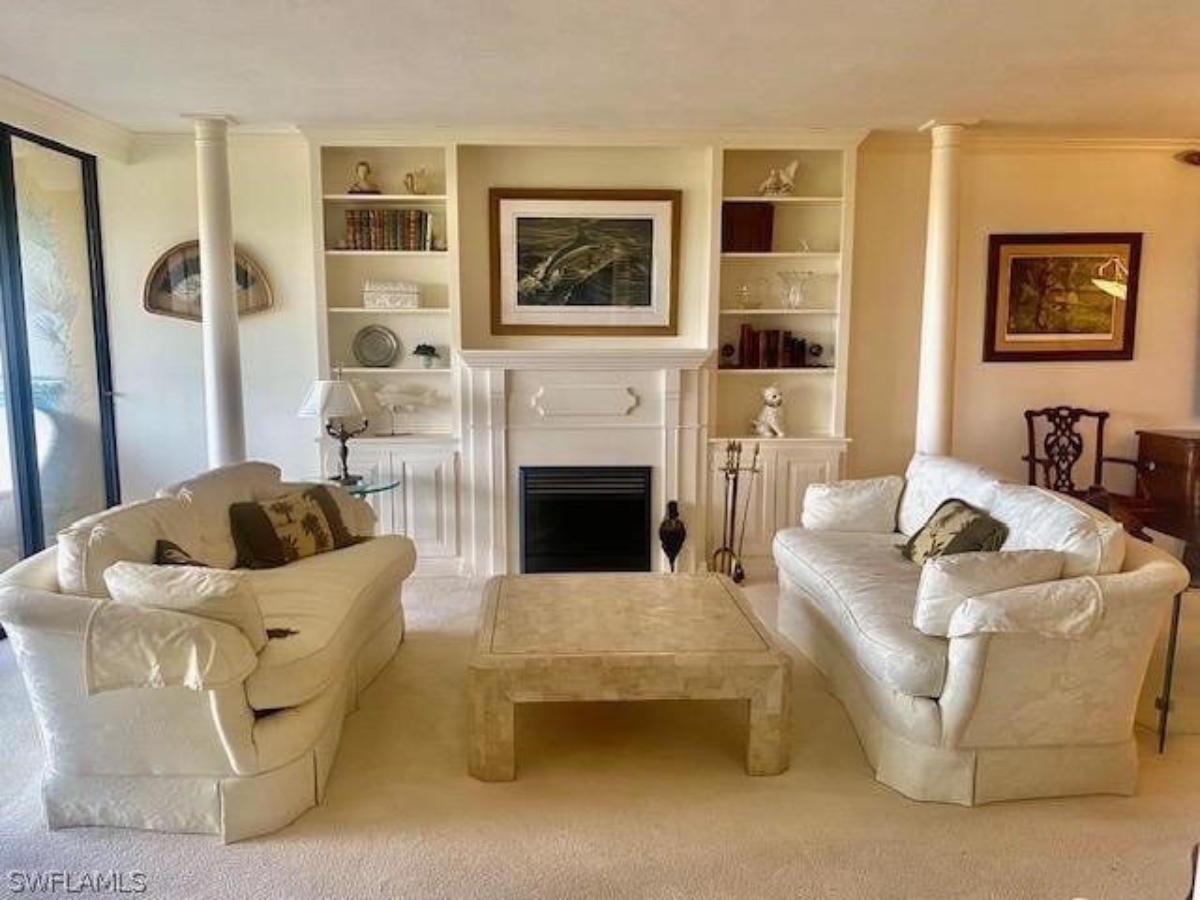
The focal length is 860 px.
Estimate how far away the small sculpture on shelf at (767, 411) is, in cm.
510.0
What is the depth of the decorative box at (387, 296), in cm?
494.1
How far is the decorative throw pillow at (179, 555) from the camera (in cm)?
284.7
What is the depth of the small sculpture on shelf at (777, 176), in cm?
496.5
